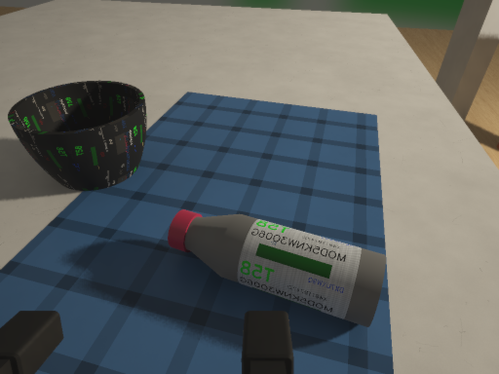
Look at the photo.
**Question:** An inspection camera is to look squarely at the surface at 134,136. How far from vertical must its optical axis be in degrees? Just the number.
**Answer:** 81

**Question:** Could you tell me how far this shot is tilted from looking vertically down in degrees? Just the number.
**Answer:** 52

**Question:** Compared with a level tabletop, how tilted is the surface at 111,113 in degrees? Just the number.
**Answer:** 77

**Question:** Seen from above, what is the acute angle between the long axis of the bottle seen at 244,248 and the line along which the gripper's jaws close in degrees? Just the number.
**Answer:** 21

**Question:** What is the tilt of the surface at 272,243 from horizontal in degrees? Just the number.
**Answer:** 17

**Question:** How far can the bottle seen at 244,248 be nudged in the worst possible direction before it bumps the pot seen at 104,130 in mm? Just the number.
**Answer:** 96

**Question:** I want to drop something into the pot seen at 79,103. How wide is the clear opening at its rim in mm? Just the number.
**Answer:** 109

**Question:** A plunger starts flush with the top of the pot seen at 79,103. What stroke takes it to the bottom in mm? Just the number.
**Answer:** 63

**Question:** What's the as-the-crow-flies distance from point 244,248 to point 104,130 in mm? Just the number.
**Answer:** 162

